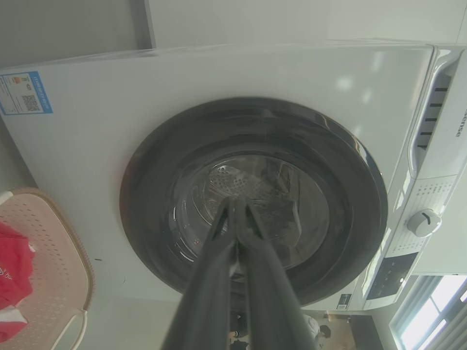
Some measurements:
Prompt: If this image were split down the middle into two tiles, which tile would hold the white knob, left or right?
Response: right

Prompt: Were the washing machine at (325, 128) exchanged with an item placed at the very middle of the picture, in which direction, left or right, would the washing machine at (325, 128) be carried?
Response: left

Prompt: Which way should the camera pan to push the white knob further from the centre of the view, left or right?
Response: left

